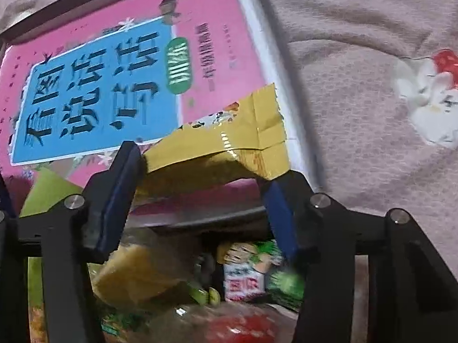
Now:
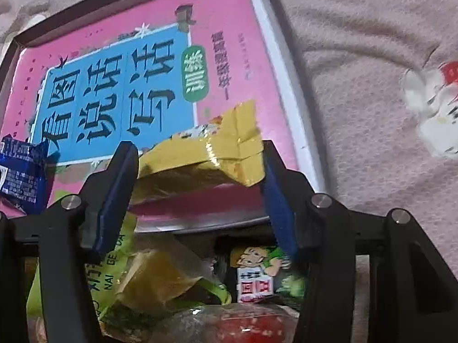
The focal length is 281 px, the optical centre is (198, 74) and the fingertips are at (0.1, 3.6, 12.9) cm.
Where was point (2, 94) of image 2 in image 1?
out of view
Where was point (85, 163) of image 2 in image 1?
[68, 158]
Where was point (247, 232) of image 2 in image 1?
[233, 227]
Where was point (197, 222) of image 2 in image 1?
[181, 217]
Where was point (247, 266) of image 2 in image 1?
[234, 262]
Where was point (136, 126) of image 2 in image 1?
[120, 120]
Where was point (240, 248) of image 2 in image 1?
[226, 244]
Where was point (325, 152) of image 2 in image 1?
[313, 142]
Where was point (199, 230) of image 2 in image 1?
[185, 226]
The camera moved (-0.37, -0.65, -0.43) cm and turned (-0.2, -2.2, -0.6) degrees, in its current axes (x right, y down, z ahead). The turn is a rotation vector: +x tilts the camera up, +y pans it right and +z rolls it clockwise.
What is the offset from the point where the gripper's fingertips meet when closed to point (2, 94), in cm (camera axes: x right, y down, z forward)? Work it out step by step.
In image 1: out of view, so can't triangulate
Depth ≈ 26.6 cm
Right of the camera ≈ -22.6 cm
Down from the camera ≈ 2.3 cm
Offset = (right, down, depth) − fingertips = (-22.6, 2.3, 26.6) − (0.1, 3.6, 12.9) = (-22.7, -1.3, 13.7) cm
Between the fingers? no
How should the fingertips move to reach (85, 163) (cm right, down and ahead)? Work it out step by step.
In image 1: (68, 158)
Lens distortion: too large to triangulate
Depth ≈ 19.3 cm
Right of the camera ≈ -8.6 cm
Down from the camera ≈ 6.7 cm
Offset = (right, down, depth) − fingertips = (-8.6, 6.7, 19.3) − (0.1, 3.6, 12.9) = (-8.7, 3.1, 6.4) cm
Between the fingers? no
